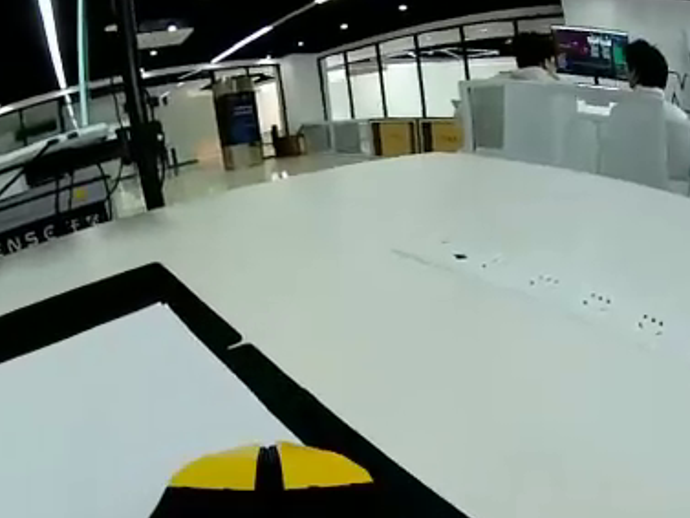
> Please determine how far apart pixel [211, 416] and the white page @ [30, 469] are. Give it in inches.
3.3 inches
> Please determine how far apart the large white table @ [542, 396] and pixel [39, 114] are. Give it in inches.
262.7 inches
> Please determine how far apart pixel [359, 94] and pixel [4, 388] are. Give it in inches.
249.0 inches
> Please determine how far apart pixel [297, 198] and pixel [37, 474] are. Give it in inches.
19.1 inches
> Pixel [359, 94] further away than the white page @ [30, 469]? True or false?
true
> How far back from the lens is the large white table @ [542, 396], in inches?
5.6 inches
> distance camera pixel [39, 114]
Give it in inches.
167.6 inches
> Can you tell how far pixel [37, 474] is from the camera, in inches?
3.8 inches
